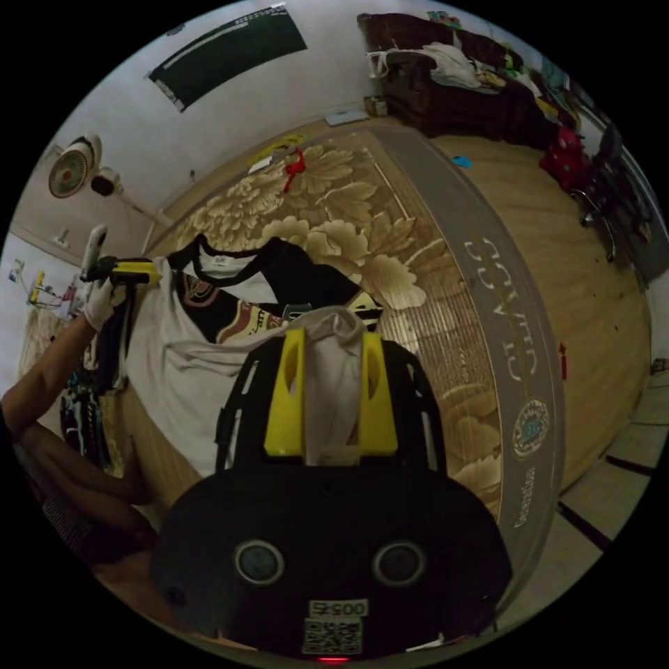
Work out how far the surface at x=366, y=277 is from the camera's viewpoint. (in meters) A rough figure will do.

about 0.25 m

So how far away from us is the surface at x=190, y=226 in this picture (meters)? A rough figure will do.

about 0.40 m

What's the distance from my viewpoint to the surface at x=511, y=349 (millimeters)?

about 190 mm

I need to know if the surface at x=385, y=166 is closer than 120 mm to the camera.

nope

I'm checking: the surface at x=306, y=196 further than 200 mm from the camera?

yep

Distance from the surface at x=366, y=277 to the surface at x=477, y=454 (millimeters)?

about 270 mm

